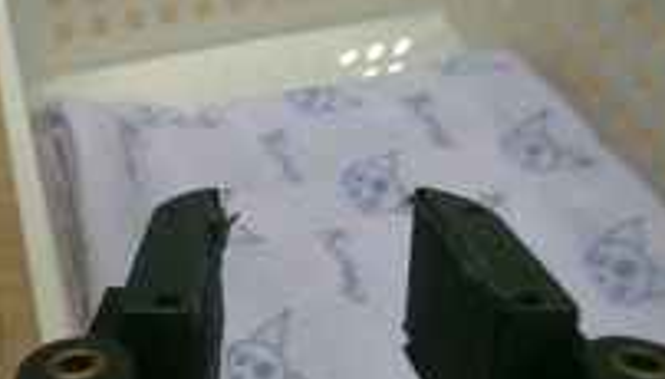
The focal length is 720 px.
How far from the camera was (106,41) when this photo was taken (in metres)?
0.291

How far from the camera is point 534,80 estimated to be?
27.7 centimetres

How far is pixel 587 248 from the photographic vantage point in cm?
23.1

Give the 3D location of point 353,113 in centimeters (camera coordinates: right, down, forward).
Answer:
(0.7, -2.7, 25.9)

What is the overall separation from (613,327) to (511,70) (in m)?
0.107

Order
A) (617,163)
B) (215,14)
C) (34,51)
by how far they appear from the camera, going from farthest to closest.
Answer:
1. (215,14)
2. (34,51)
3. (617,163)

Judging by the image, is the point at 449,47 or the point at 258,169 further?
the point at 449,47

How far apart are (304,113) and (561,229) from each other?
0.093 meters

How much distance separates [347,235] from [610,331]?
0.080 m

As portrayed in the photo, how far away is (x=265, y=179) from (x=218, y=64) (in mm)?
96

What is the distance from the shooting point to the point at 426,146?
254 mm

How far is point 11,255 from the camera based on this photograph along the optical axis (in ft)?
0.776

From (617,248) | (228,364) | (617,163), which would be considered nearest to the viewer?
(228,364)

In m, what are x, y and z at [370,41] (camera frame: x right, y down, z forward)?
(0.016, -0.068, 0.334)

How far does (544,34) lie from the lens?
0.292 m

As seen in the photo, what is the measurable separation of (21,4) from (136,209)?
0.341 feet

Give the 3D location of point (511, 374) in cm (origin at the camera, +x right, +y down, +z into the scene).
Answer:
(1.9, 2.0, 7.8)

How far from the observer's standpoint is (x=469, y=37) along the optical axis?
336 mm

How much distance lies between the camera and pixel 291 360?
192 millimetres

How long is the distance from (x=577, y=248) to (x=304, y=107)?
10.1 centimetres

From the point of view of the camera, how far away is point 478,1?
326 millimetres

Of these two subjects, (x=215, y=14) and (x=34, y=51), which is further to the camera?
(x=215, y=14)
